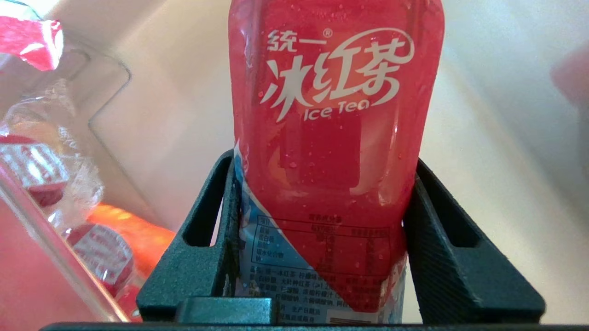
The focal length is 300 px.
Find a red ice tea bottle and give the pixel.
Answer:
(336, 91)

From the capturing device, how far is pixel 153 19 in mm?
195

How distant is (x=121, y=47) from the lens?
0.198 meters

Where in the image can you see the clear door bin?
(69,115)

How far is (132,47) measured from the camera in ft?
0.652
